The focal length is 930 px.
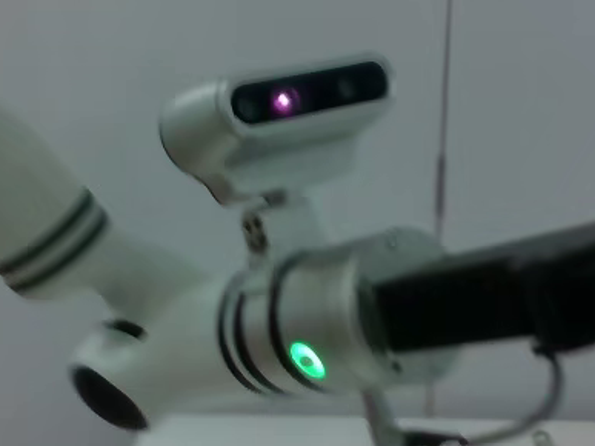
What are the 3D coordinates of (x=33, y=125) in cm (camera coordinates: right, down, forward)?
(-19.4, -7.2, 67.7)

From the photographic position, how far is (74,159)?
68.2 cm

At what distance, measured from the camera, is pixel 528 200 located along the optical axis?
0.68 m

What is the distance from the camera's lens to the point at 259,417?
2.285ft

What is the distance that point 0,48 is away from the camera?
0.67 m

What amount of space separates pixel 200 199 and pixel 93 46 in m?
0.13

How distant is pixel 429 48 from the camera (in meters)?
0.66

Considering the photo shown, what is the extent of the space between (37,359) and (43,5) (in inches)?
10.61

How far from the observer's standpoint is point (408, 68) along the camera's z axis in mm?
660

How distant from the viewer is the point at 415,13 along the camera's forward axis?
651 mm

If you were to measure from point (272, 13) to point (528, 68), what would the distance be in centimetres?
17.8

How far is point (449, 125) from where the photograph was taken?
0.67m

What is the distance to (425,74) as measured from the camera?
0.66m

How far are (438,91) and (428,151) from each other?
0.139 ft

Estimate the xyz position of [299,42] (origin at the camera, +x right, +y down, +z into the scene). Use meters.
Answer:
(0.001, -0.125, 0.657)

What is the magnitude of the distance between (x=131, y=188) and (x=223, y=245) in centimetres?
8.1

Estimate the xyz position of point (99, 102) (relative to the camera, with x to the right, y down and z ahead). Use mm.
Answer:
(-143, -87, 671)

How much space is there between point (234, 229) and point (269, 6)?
160 mm
